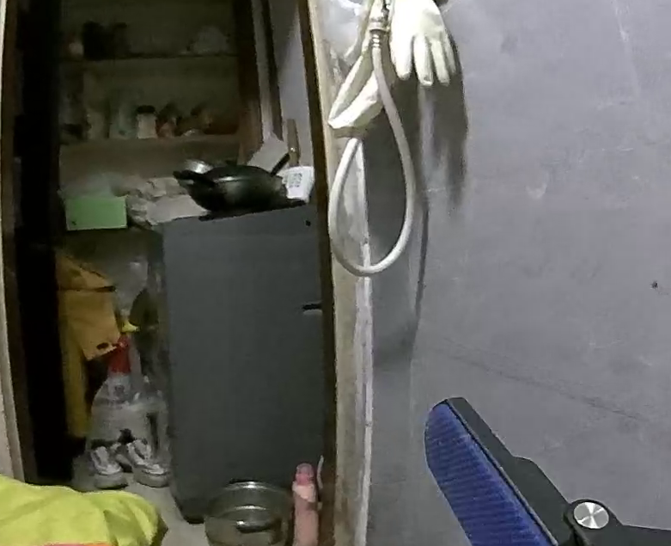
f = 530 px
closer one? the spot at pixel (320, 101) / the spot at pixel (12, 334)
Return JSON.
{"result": "spot at pixel (12, 334)"}
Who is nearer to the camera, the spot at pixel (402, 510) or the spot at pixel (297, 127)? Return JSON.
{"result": "spot at pixel (402, 510)"}
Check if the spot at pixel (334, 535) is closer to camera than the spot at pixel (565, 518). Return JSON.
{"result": false}
